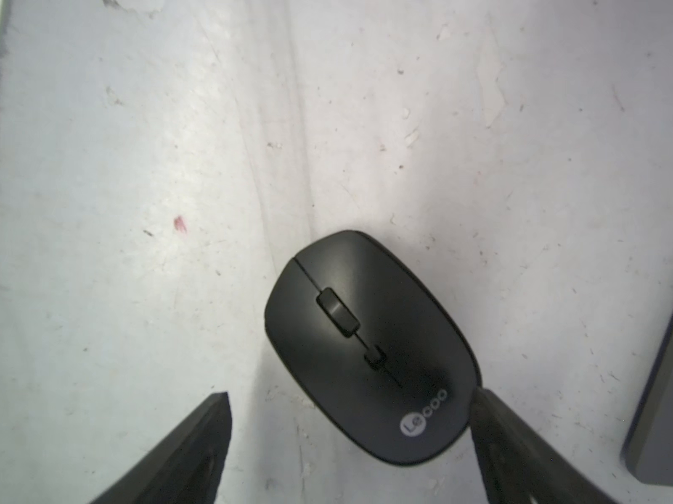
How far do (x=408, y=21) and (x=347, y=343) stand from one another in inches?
4.61

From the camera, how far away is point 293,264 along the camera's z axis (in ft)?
0.35

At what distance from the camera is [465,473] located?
14.5cm

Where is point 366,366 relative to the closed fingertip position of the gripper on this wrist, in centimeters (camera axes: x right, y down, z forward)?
(0.7, -1.0, 0.7)

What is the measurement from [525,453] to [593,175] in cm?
12.4

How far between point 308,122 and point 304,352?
8.1cm

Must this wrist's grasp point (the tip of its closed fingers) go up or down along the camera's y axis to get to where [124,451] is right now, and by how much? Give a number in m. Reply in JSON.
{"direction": "down", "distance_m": 0.028}

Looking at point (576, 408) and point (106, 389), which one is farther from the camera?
point (576, 408)

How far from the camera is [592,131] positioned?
123 millimetres

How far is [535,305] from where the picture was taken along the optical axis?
134 millimetres

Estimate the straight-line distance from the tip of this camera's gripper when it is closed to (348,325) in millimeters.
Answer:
25

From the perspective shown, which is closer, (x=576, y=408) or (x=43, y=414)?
(x=43, y=414)

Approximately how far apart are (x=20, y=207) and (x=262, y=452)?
128 millimetres

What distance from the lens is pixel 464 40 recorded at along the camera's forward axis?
0.11 meters

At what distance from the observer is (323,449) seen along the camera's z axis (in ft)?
0.44

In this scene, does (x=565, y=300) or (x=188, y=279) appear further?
(x=565, y=300)

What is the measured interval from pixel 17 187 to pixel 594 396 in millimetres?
270

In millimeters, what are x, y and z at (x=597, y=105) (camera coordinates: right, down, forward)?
(117, -62, 121)

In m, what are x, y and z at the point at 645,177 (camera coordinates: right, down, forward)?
(0.149, -0.034, 0.130)

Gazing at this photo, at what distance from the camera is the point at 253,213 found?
0.11 meters

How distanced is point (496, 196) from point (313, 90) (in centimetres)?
8.8

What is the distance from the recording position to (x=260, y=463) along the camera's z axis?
0.428 feet

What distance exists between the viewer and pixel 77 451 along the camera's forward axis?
120mm

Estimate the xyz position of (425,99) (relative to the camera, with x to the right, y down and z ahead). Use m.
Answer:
(0.036, -0.058, 0.113)

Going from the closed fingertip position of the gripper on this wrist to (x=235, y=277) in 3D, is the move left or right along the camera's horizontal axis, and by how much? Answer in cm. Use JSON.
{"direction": "left", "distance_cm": 4.5}
